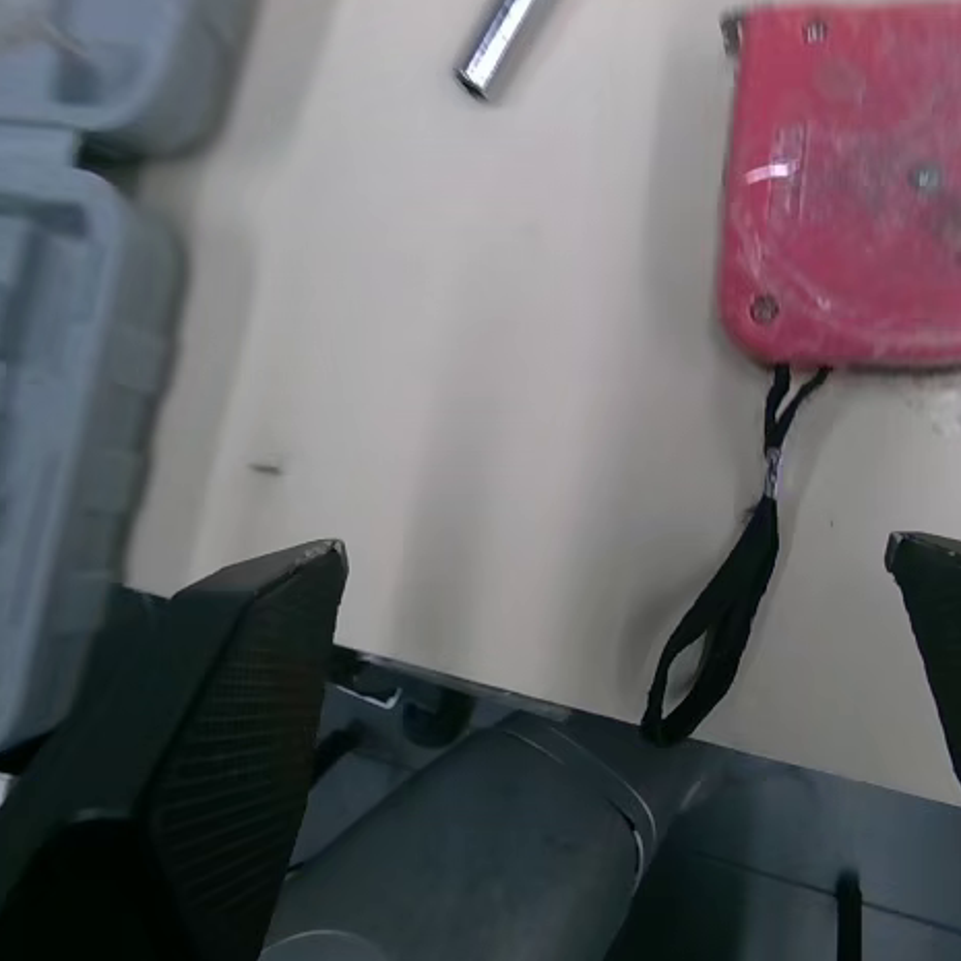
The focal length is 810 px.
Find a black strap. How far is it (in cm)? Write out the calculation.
Location: (722, 616)
Opposite edges: (670, 745), (798, 391)
Size in pixels = √((798 − 670)² + (745 − 391)²) = 376 px
Actual size ≈ 6.9 cm
Depth = focal length × actual size / size in pixels = 810 × 6.9 / 376 = 14.9 cm
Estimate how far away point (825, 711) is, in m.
0.15
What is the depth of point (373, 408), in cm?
17.9
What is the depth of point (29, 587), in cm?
16.6
